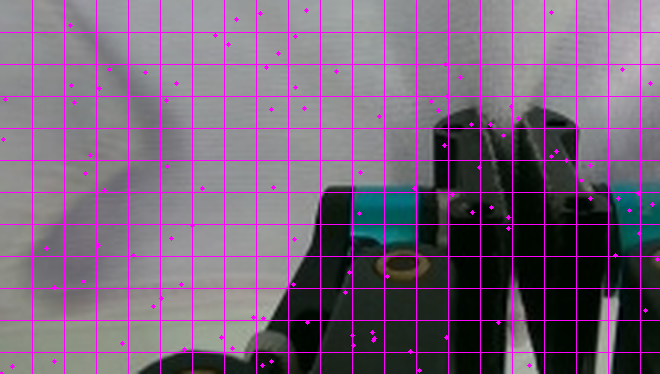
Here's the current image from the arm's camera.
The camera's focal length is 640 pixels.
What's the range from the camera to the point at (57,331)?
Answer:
14.5 centimetres
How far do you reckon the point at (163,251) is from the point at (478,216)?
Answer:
8.0 centimetres
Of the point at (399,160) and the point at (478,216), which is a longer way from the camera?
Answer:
The point at (399,160)
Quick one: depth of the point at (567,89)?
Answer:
11.2 centimetres
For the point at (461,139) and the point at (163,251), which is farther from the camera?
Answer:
The point at (163,251)
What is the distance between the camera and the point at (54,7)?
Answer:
13.0 centimetres
